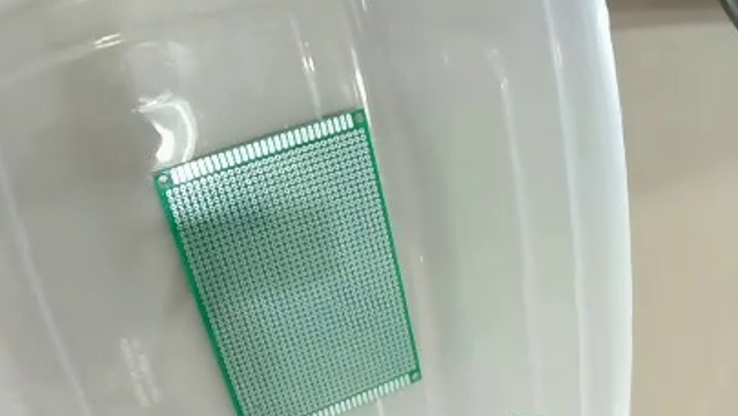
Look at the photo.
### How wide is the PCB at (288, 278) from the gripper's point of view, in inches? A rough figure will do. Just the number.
3

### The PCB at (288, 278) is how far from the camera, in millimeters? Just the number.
254

